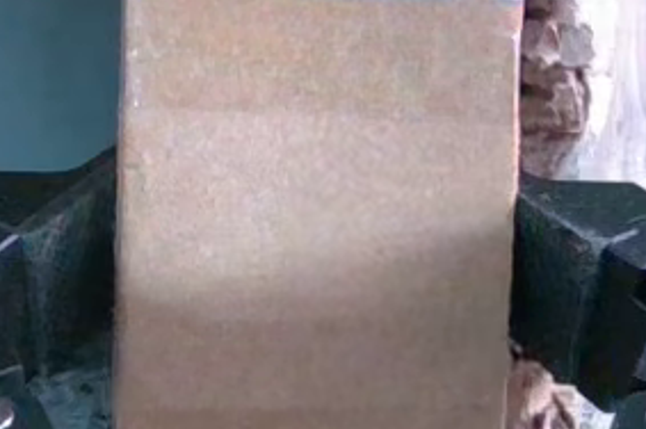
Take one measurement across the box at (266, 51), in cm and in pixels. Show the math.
True size ≈ 5.0 cm
Edges: (122, 47), (516, 58)
Size in pixels = √((516 - 122)² + (58 - 47)²) = 394 px
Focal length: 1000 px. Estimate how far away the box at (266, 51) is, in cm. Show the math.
Distance from the camera = focal length · true size / size in pixels = 1000 · 5.0 / 394 = 12.7 cm
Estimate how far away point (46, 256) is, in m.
0.120
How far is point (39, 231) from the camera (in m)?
0.118
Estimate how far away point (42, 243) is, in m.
0.118
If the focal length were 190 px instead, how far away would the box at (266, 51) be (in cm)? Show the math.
Distance from the camera = focal length · true size / size in pixels = 190 · 5.0 / 394 = 2.4 cm
